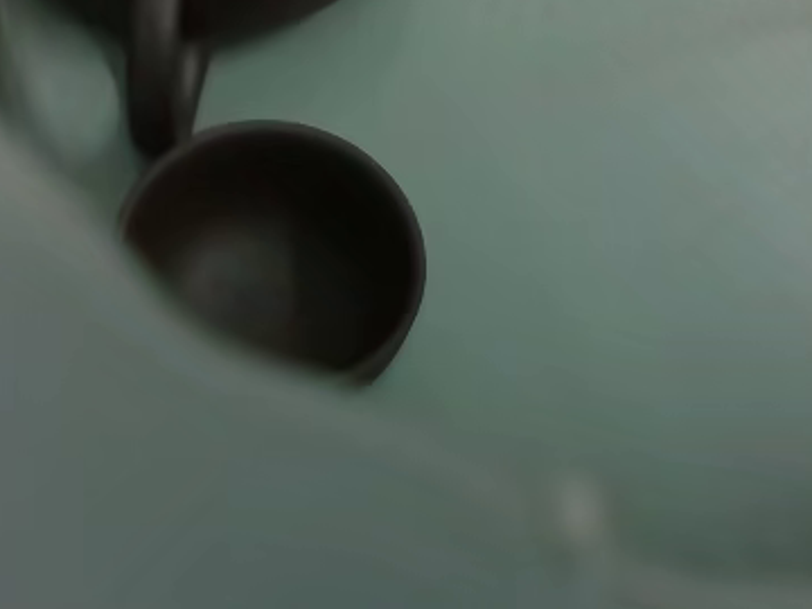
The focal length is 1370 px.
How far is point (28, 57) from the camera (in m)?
0.25
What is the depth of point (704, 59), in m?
0.28
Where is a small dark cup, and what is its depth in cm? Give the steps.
Position in the image: (269, 224)
Endpoints: (150, 171), (418, 305)
Size in pixels = √((418 - 150)² + (305 - 171)²) = 300 px
Real size ≈ 5.0 cm
Depth = focal length · real size / size in pixels = 1370 · 5.0 / 300 = 22.8 cm
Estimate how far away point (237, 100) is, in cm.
26.3
